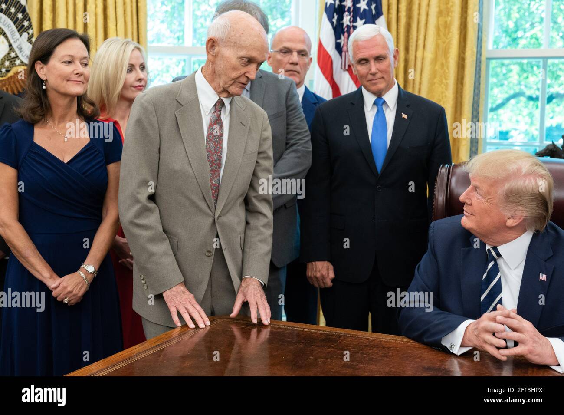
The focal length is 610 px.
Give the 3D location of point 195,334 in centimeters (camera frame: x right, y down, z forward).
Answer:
(-27, 40, 190)

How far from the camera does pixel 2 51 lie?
4680 mm

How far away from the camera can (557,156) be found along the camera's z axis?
4148 mm

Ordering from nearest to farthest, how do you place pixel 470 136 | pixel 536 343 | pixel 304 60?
pixel 536 343, pixel 304 60, pixel 470 136

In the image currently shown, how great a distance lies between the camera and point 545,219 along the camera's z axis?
79.4 inches

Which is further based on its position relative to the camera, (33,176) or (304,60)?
(304,60)

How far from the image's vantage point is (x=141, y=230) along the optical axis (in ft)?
7.01

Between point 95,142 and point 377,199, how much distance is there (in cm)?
137

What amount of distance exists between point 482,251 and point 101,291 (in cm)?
161

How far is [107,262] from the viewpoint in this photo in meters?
2.71

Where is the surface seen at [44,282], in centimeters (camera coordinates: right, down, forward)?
(-98, 31, 251)

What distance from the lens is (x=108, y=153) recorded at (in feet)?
8.81

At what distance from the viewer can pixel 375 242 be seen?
3.04 meters

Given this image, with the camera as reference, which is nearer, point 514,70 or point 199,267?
point 199,267

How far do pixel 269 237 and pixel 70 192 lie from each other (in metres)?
0.88

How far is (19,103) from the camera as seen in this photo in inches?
109

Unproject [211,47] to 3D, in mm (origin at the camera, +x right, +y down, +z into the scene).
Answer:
(-258, -586, 2221)

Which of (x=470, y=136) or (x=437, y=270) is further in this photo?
(x=470, y=136)

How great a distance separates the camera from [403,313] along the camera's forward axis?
2.09 m

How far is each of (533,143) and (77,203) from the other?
410 centimetres

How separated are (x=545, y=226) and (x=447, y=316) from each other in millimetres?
478

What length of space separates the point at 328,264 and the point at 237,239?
0.93 meters

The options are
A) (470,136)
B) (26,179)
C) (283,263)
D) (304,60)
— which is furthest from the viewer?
(470,136)
